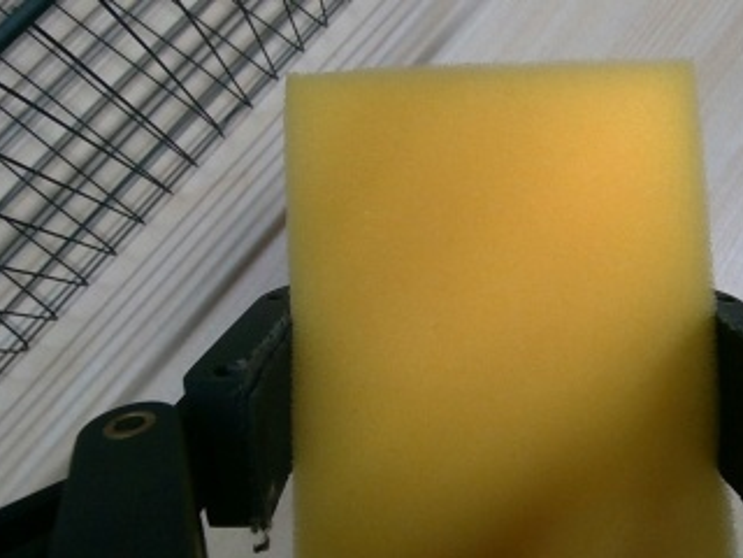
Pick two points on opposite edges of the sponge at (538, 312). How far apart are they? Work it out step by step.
True size ~ 6.1 cm
Opposite edges: (293, 319), (710, 308)
Apparent size = sqrt((710 - 293)**2 + (319 - 308)**2) = 417 px
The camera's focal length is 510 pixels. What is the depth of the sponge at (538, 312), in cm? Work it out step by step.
Distance from the camera = focal length * true size / apparent size = 510 * 6.1 / 417 = 7.5 cm
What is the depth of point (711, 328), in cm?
7.5
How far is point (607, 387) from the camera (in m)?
0.071
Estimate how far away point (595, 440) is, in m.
0.071
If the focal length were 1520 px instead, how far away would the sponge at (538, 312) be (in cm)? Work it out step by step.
Distance from the camera = focal length * true size / apparent size = 1520 * 6.1 / 417 = 22.2 cm
